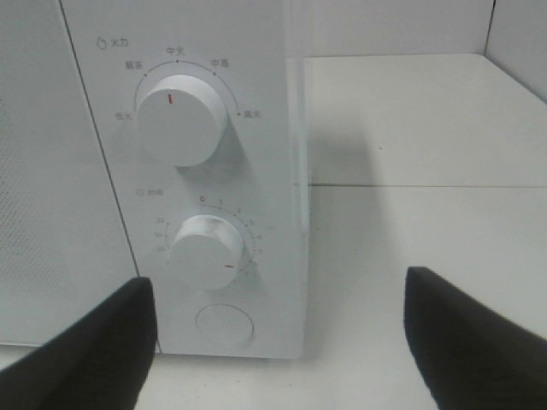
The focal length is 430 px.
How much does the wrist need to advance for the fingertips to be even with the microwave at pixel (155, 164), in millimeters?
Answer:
97 mm
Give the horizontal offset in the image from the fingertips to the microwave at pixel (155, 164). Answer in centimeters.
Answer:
left 5.5 cm
